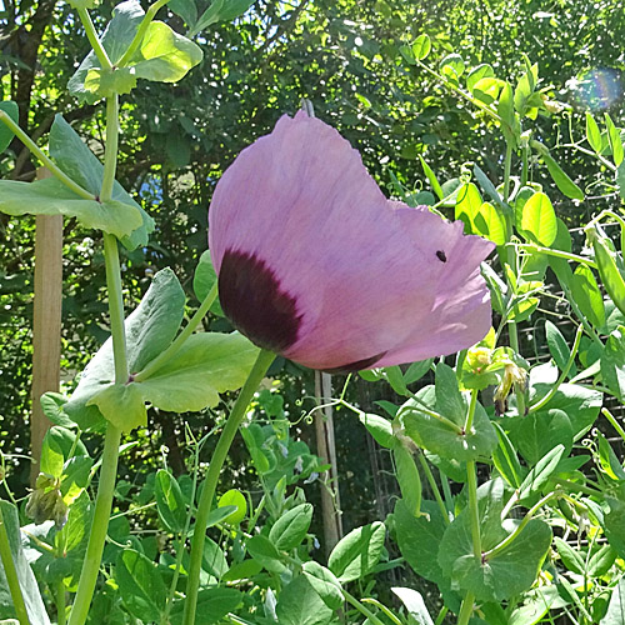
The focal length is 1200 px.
the wooden stake at (45, 323) width: 3 cm
approx. length of the purple poppy flower at (339, 259): 11 cm
the purple poppy flower at (339, 259) distance from lens: 44 cm
